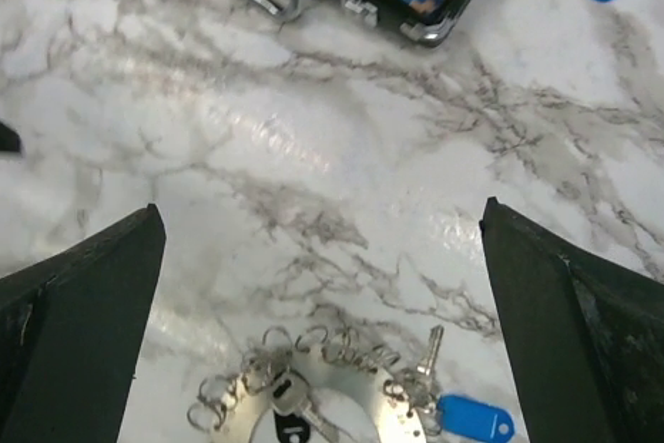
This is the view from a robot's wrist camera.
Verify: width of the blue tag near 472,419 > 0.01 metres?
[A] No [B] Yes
[B]
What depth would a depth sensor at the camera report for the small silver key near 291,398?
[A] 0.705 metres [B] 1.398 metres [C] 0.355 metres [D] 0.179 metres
[C]
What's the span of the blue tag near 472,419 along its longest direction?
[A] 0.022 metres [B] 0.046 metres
[B]
